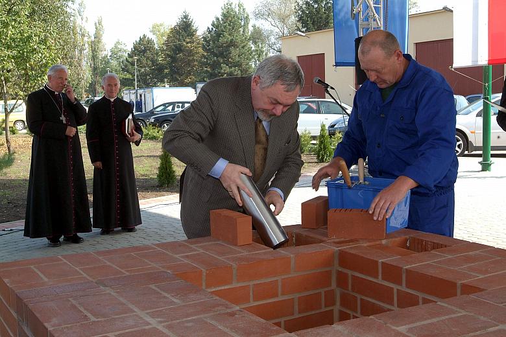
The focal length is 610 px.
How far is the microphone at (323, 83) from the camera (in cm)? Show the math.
Edges: (314, 78), (334, 89)
Actual span across the view ≈ 27.9 cm
Span in pixels = √((334 - 314)² + (89 - 78)²) = 23 px
Depth = focal length × actual span / span in pixels = 610 × 27.9 / 23 = 740.0 cm
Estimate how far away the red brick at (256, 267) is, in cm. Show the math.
Edges: (229, 272), (291, 261)
Actual span across the view ≈ 21.3 cm
Span in pixels = √((291 - 229)² + (272 - 261)²) = 63 px
Depth = focal length × actual span / span in pixels = 610 × 21.3 / 63 = 206.2 cm
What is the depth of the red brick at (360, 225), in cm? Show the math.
Edges: (327, 223), (386, 224)
Actual span across the view ≈ 23.3 cm
Span in pixels = √((386 - 327)² + (224 - 223)²) = 59 px
Depth = focal length × actual span / span in pixels = 610 × 23.3 / 59 = 240.9 cm
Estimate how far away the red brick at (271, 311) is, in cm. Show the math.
Edges: (244, 308), (292, 299)
Actual span across the view ≈ 17.1 cm
Span in pixels = √((292 - 244)² + (308 - 299)²) = 49 px
Depth = focal length × actual span / span in pixels = 610 × 17.1 / 49 = 212.9 cm
